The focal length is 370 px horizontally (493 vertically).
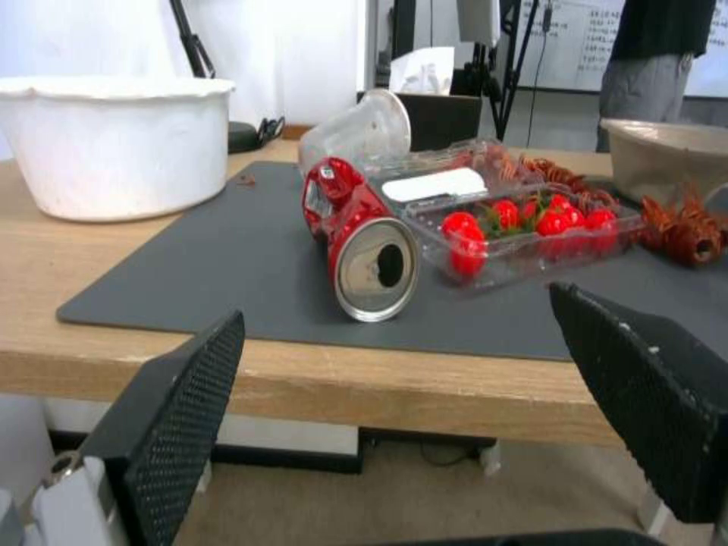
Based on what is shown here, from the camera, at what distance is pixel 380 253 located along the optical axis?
0.22 meters

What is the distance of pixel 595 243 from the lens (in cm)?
30.7

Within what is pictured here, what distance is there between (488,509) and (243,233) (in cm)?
99.6

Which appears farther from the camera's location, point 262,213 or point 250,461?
point 250,461

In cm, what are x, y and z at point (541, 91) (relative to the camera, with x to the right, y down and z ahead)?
(123.8, -98.1, 258.7)

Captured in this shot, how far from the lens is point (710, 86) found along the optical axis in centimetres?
263.8

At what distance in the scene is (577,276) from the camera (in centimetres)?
29.5

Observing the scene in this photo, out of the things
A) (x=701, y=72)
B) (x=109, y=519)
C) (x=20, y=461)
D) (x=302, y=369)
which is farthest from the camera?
(x=701, y=72)

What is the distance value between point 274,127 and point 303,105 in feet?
0.24

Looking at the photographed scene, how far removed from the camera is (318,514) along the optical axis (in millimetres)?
1029

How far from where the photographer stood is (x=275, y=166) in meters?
0.56

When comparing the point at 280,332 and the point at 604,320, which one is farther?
the point at 280,332

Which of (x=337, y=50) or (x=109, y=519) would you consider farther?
(x=337, y=50)

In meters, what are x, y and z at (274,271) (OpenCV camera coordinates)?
(-0.069, -0.003, 0.286)

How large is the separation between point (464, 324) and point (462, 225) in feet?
0.28

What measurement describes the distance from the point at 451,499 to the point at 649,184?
85.0cm

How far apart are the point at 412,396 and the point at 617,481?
1.29 meters

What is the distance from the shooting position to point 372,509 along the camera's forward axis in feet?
3.43

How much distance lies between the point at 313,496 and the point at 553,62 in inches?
99.75

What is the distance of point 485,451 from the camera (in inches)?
45.48

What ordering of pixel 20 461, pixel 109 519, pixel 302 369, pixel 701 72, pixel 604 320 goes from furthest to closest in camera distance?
pixel 701 72
pixel 20 461
pixel 302 369
pixel 604 320
pixel 109 519

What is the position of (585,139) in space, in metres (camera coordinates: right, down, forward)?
(1.660, -0.784, 2.777)

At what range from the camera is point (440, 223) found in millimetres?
319
